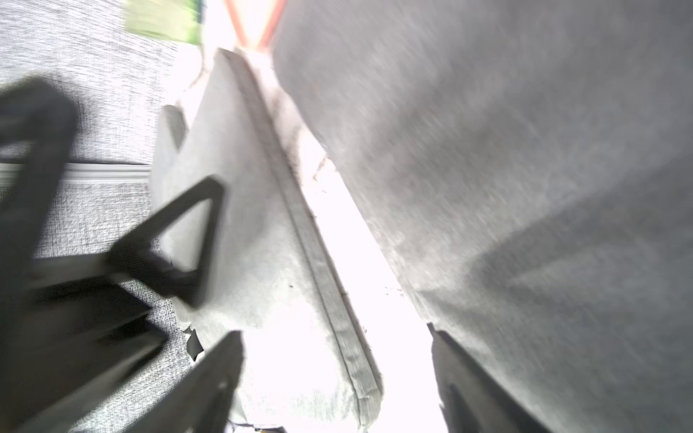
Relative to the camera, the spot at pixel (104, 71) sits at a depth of 47 centimetres.
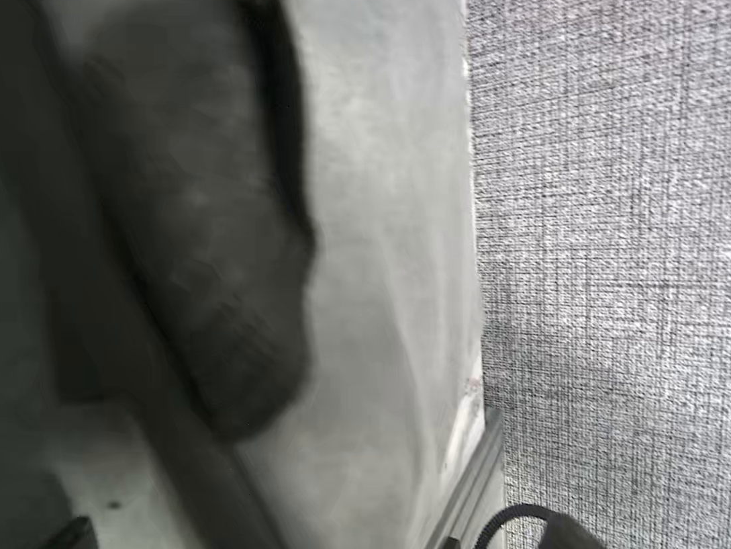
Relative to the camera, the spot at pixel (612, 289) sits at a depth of 54 centimetres.
